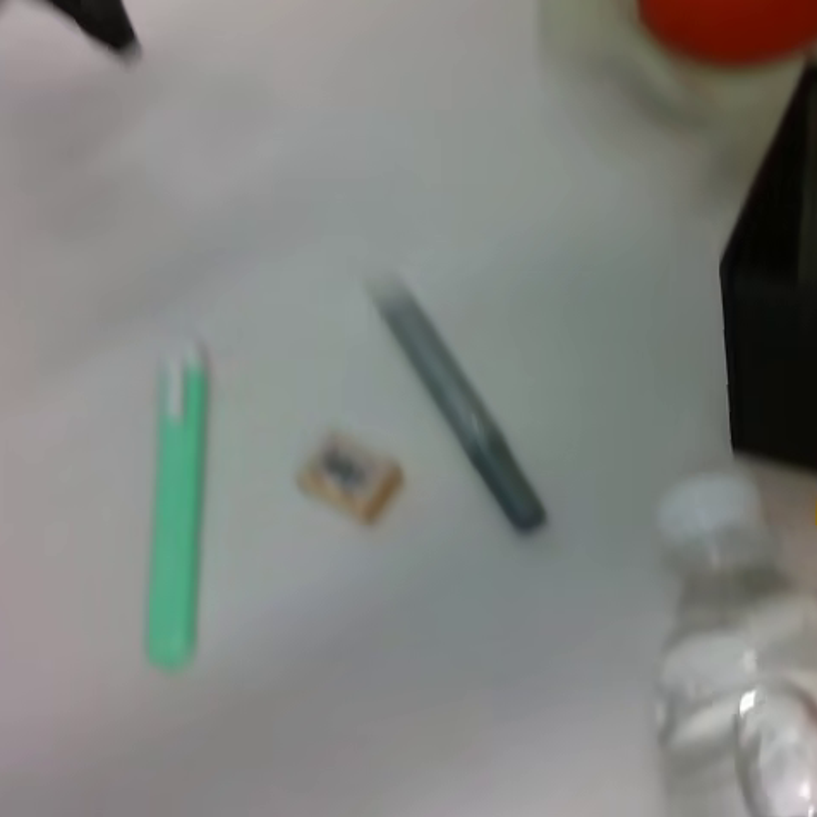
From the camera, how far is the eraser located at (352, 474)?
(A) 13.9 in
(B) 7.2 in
A
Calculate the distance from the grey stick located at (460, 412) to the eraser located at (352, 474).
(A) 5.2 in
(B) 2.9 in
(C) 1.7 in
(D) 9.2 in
C
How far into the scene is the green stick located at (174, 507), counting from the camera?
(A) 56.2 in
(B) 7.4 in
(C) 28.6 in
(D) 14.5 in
D
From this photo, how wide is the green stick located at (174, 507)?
0.7 in.
